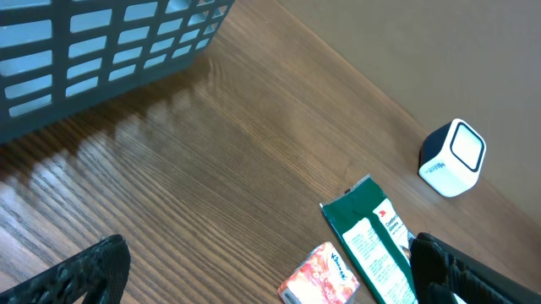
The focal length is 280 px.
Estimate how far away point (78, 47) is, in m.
0.196
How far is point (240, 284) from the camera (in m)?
0.250
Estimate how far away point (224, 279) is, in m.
0.245
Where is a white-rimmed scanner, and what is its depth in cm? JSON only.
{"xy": [453, 149], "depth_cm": 48.6}
